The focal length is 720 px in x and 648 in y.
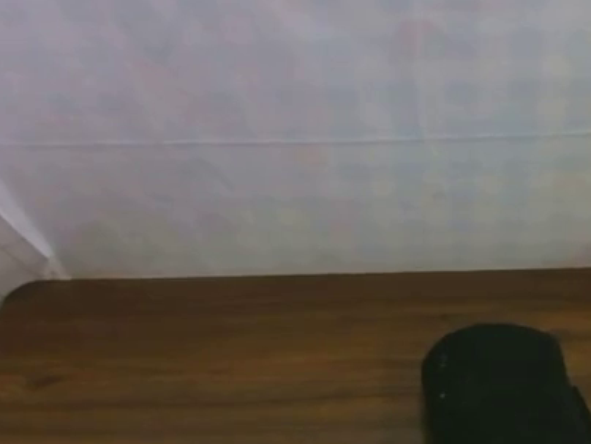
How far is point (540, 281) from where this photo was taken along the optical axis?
0.735 meters

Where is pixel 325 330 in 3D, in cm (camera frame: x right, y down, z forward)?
(3.2, 12.0, 72.7)

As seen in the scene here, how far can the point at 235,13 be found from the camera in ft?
1.674

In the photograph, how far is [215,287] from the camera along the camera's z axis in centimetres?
80.0

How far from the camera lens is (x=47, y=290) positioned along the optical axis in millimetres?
835

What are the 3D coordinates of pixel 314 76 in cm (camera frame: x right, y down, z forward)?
(1.5, -12.4, 54.5)

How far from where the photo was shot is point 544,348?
1.777 ft

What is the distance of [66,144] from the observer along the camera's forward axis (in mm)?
650

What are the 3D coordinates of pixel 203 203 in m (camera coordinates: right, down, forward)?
(-0.086, -0.020, 0.696)

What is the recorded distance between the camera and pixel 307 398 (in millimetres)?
662

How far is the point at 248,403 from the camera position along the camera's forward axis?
2.193ft

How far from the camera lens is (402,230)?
69.0cm

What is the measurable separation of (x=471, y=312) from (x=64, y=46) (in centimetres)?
45.8
